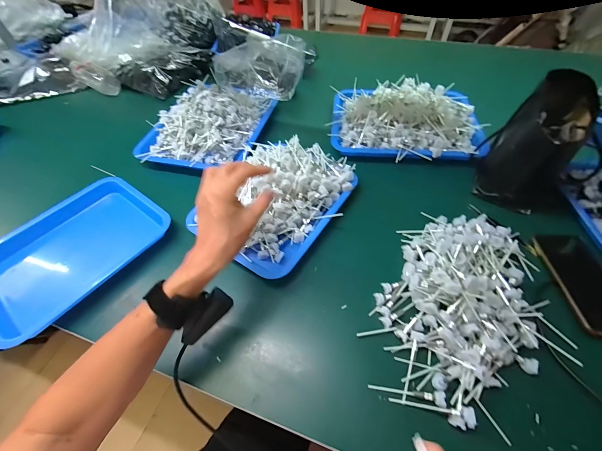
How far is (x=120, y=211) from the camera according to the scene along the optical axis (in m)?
0.59

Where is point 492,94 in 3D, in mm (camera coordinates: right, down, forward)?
(1111, -759, 1568)

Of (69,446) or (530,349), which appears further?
(530,349)

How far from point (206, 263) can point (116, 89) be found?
89.0cm

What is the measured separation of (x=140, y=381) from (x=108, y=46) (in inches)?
46.41

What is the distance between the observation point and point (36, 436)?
23.0 centimetres

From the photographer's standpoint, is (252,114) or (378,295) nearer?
(378,295)

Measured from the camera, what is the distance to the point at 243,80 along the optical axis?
2.374ft

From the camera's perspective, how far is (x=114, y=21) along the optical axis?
3.176 ft

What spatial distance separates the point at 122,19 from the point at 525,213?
54.50 inches

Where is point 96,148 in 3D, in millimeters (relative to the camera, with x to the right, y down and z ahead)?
(-660, -250, 870)

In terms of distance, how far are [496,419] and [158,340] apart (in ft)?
1.31

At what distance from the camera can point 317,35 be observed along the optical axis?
2119 mm

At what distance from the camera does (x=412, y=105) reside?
0.60 metres

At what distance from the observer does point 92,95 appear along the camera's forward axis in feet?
2.78

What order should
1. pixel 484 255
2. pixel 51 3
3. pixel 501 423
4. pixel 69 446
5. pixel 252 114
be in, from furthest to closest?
1. pixel 51 3
2. pixel 252 114
3. pixel 484 255
4. pixel 501 423
5. pixel 69 446

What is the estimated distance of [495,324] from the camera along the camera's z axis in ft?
1.16

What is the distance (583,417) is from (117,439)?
1.22 metres

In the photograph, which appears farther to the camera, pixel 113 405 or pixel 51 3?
pixel 51 3

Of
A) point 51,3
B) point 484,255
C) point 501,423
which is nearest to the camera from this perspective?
point 501,423

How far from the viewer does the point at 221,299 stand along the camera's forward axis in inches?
13.16

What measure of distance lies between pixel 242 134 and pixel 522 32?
8.368 feet

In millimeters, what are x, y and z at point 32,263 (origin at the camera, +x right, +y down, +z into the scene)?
(-510, 71, 513)
